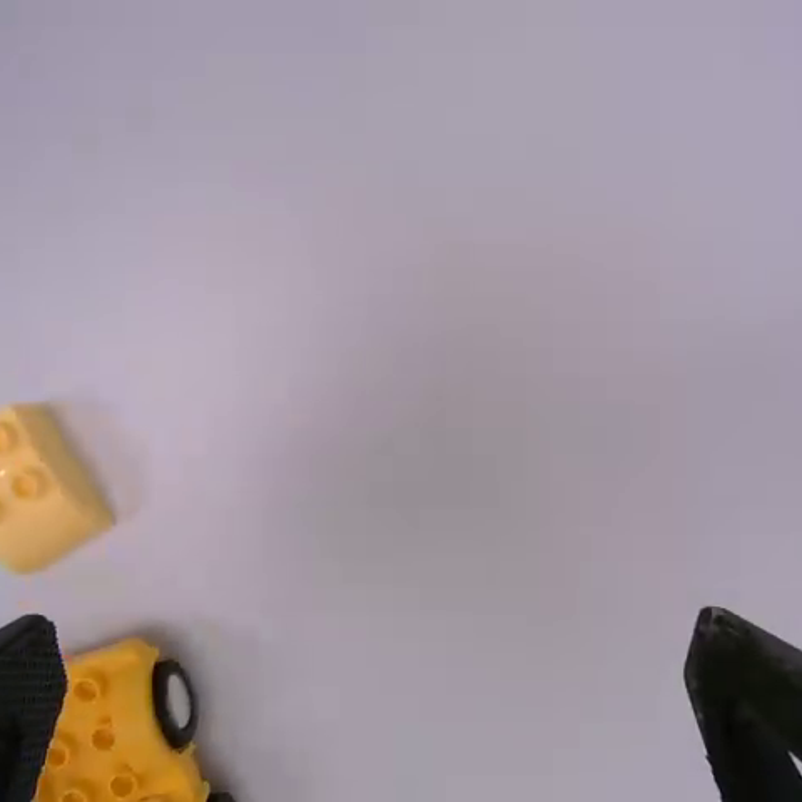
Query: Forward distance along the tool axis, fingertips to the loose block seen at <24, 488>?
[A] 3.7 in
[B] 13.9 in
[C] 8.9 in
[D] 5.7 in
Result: A
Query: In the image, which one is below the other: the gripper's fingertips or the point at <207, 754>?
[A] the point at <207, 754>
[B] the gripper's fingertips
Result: A
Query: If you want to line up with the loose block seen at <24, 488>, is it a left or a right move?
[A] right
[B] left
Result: B
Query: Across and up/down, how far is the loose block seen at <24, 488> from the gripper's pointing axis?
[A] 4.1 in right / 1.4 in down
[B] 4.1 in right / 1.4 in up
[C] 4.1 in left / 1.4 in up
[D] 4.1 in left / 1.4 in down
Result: D
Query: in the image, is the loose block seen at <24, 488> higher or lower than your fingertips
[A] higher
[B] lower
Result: A
